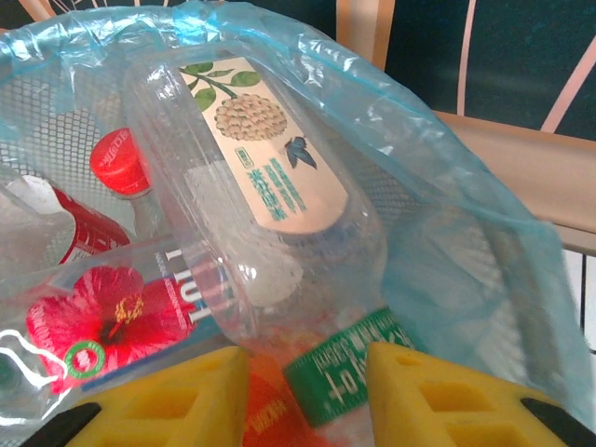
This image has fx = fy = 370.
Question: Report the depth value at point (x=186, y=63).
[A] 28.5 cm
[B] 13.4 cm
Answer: [B] 13.4 cm

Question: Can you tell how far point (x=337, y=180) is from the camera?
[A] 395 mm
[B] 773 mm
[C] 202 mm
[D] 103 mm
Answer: [D] 103 mm

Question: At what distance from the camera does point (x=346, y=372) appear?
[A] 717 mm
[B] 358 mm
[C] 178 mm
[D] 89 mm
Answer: [D] 89 mm

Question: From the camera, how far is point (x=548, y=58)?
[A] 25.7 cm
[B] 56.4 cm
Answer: [A] 25.7 cm

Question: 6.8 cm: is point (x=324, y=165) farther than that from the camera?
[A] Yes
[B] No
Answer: [A] Yes

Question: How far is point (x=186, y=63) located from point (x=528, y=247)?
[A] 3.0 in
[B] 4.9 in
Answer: [B] 4.9 in

